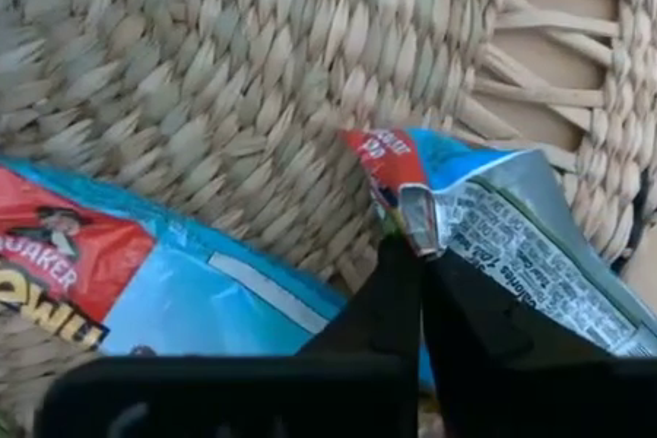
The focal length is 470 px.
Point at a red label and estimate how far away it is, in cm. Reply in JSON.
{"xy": [81, 248], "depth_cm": 9.8}
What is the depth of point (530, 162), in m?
0.11
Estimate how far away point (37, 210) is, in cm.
9.8
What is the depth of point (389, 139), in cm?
11.1
